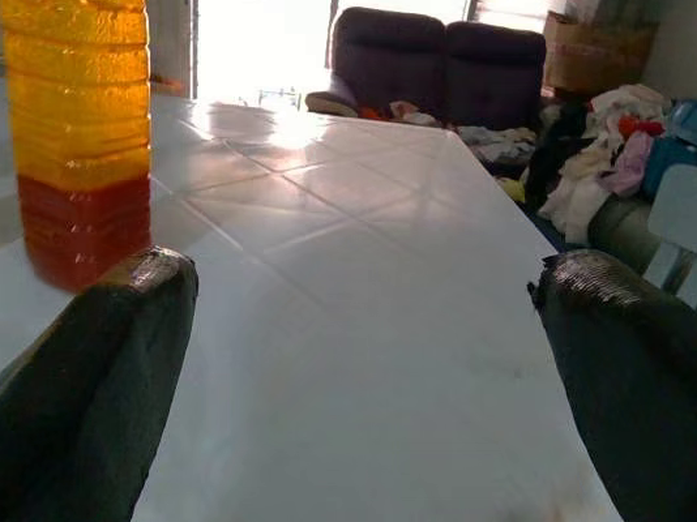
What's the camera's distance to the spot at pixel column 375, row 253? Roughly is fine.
15 in
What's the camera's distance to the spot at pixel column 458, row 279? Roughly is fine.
14 in
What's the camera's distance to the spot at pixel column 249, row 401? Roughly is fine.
9 in
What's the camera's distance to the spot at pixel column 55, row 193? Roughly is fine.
10 in
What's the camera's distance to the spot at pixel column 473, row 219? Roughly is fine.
19 in
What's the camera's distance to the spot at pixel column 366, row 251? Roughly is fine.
15 in
